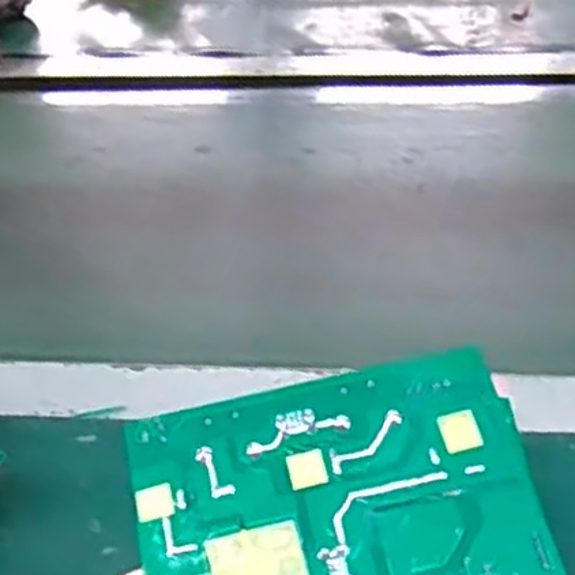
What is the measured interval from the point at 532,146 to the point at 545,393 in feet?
0.99

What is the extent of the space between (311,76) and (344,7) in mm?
166

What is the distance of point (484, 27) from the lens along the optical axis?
93.2 centimetres

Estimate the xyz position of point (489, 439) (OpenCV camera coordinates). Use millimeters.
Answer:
(69, 52, 303)

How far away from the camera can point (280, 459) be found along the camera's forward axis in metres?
0.30

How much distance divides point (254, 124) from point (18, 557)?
0.46 metres

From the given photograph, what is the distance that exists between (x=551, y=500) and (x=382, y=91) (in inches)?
19.22

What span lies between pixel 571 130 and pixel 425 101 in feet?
0.42

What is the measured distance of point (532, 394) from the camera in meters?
0.50

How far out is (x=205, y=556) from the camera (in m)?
0.29

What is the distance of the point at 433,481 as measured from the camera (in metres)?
0.30

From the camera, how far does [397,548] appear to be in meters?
0.28

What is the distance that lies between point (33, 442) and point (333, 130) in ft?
1.33

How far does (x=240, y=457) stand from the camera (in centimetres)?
30.7

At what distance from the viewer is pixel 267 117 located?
79.2cm

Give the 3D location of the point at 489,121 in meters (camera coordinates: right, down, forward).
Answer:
(0.168, -0.135, 0.773)

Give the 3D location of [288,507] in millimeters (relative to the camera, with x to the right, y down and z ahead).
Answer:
(0, 75, 295)

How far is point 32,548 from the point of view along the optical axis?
1.391 feet
